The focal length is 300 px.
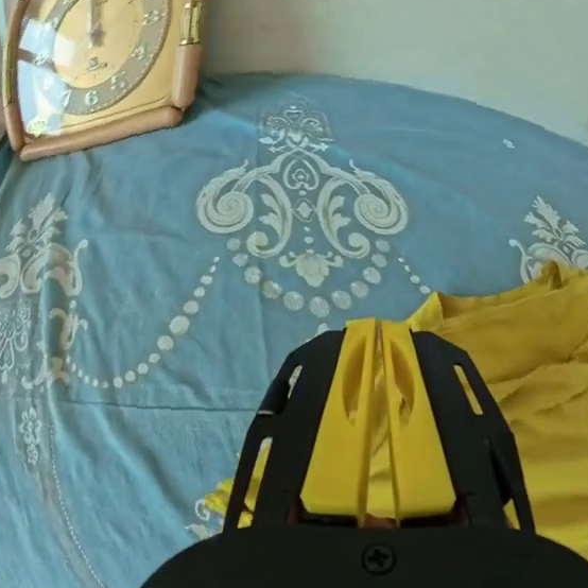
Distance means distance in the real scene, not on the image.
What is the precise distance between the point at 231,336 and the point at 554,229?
557 millimetres

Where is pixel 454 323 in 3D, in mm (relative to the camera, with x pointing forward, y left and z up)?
(306, -184, -31)

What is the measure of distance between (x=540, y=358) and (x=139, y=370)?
1.591 ft

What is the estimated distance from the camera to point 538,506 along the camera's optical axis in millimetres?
200

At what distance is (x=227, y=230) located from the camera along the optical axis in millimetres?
382

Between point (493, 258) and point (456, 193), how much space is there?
12.5cm

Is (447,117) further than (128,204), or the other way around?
(447,117)

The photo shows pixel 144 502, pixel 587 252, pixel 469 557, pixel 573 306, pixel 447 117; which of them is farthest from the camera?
pixel 447 117

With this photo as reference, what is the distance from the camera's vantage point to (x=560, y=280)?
0.325 metres

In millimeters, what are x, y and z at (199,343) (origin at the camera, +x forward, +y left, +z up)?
(318, 104, -50)

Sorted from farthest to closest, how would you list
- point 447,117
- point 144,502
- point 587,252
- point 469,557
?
point 447,117 > point 587,252 > point 144,502 > point 469,557

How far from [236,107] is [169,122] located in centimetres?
12.2

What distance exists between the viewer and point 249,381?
0.298 m

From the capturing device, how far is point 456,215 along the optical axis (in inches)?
15.46

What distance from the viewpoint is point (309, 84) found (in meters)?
0.548

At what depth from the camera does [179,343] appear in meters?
0.318

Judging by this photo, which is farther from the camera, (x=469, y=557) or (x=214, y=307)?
(x=214, y=307)

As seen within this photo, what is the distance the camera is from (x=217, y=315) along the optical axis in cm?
33.2

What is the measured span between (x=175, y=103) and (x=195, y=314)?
1.261 feet

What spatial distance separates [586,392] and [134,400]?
0.573 metres

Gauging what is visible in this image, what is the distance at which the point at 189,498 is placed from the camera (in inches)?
9.67

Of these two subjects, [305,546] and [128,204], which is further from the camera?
[128,204]

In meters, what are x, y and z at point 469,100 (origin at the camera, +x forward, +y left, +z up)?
(0.563, -0.388, 0.497)
